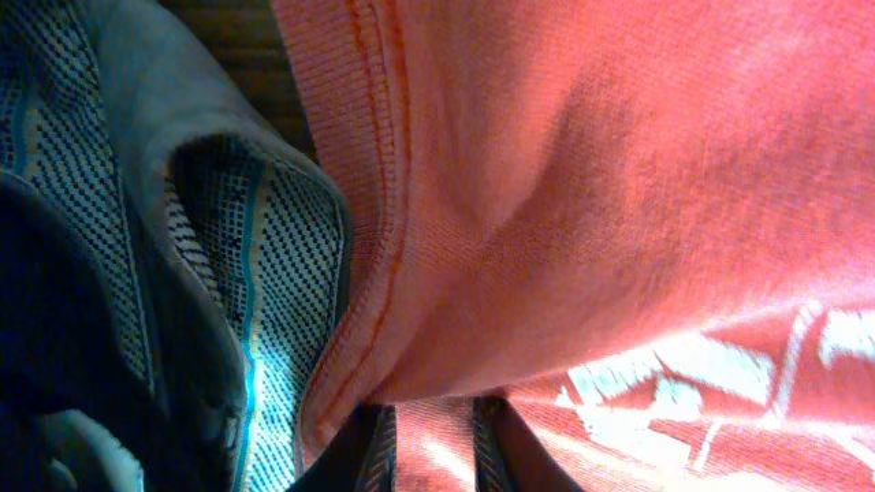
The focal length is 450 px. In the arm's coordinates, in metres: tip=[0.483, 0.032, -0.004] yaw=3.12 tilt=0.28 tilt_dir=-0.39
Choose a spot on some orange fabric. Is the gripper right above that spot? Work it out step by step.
Orange fabric: at (588, 179)
Spot straight below the gripper: (435, 402)
Offset right in the image ≈ 0.026 m
Offset up in the image ≈ 0.049 m
Image right, in the arm's axes = (cos(yaw), sin(yaw)) = (cos(3.12), sin(3.12)) = (-1.000, 0.022)
Image up, in the arm's axes = (-sin(yaw), cos(yaw)) = (-0.022, -1.000)
Move = offset right · image right + offset up · image up = 0.026 · (-1.000, 0.022) + 0.049 · (-0.022, -1.000) = (-0.027, -0.048) m
Goal = tip + move = (0.483, 0.032) + (-0.027, -0.048) = (0.456, -0.016) m
Distance to move = √((-0.027)² + (-0.048)²) = 0.055 m
Lined up (within 0.02 m)? 0.055 ≥ 0.02, so no
